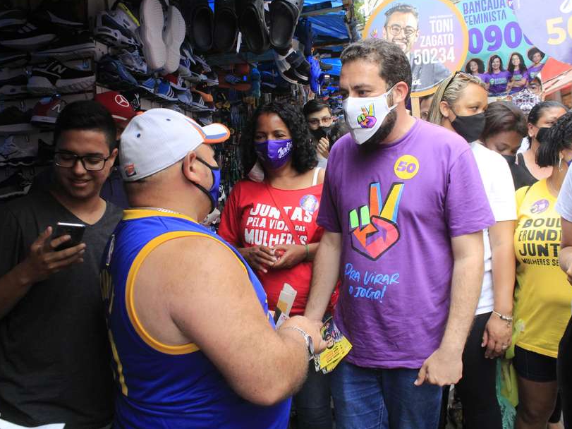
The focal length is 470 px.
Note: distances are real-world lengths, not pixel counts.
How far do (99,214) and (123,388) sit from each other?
3.39 ft

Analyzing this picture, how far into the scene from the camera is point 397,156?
7.02 ft

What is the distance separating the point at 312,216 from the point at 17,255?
1.60 meters

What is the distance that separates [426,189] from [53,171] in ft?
5.72

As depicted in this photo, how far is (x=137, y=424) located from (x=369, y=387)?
1148mm

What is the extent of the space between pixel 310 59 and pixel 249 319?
528 cm

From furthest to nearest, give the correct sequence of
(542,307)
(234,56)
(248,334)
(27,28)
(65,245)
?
(234,56), (27,28), (542,307), (65,245), (248,334)

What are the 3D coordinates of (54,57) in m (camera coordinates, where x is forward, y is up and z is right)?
(3.33, 1.11, -1.64)

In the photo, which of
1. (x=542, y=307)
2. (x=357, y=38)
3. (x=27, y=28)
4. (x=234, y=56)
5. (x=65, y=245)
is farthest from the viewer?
(x=357, y=38)

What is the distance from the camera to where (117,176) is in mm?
3156

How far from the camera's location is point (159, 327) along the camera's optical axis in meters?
1.32

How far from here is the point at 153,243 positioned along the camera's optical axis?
4.45 feet

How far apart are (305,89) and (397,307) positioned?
7.47 meters

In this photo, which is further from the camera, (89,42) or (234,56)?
(234,56)

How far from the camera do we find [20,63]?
3.38 m

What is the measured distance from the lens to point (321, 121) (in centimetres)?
467

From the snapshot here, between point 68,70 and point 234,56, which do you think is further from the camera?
point 234,56

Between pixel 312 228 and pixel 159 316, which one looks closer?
pixel 159 316

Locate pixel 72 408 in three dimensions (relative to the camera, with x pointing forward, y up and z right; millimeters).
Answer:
(2032, -838, -919)

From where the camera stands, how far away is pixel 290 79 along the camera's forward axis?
5178 mm

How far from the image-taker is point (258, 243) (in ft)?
9.55

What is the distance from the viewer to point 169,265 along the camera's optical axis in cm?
131

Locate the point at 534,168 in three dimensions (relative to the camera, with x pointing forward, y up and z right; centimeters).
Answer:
(423, 40, 220)
